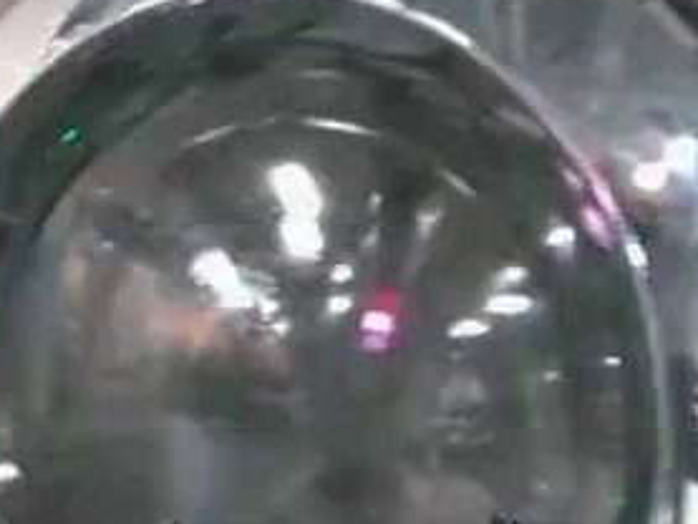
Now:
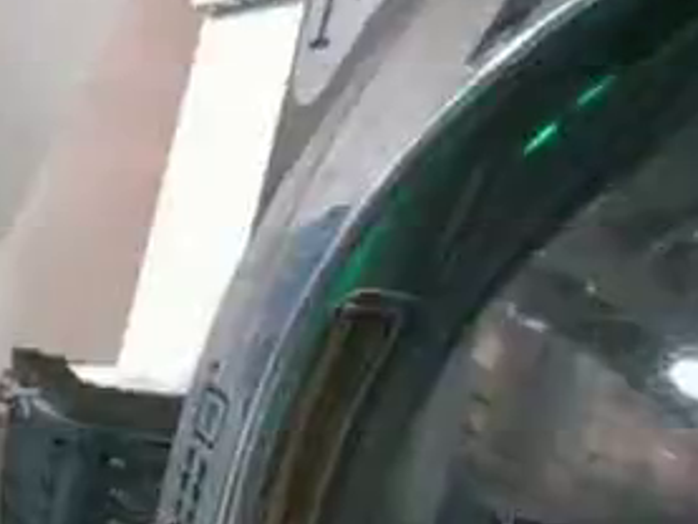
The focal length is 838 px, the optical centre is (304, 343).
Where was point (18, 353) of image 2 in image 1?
out of view
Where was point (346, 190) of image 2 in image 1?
out of view
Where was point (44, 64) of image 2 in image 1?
out of view
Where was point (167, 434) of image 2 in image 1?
out of view
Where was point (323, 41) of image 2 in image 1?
out of view
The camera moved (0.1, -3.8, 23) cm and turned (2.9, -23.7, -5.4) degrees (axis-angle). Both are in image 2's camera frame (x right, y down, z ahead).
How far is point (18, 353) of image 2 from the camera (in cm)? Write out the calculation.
Same point in image 1: out of view, so can't triangulate
Depth ≈ 187.4 cm
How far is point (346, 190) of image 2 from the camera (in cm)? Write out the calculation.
Same point in image 1: out of view, so can't triangulate
Depth ≈ 30.7 cm
